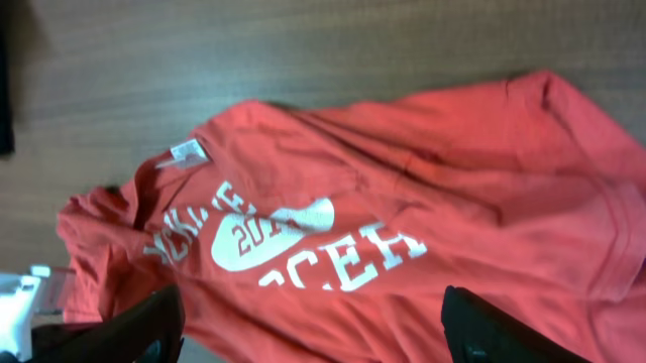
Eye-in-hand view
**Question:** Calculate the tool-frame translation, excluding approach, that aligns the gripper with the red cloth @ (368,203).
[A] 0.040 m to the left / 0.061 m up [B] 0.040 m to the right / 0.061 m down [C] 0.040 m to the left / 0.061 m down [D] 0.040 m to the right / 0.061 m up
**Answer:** [B] 0.040 m to the right / 0.061 m down

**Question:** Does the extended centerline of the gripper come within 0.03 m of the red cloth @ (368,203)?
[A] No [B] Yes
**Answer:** [A] No

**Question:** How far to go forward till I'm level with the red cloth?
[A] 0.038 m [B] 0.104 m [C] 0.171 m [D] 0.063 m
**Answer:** [C] 0.171 m

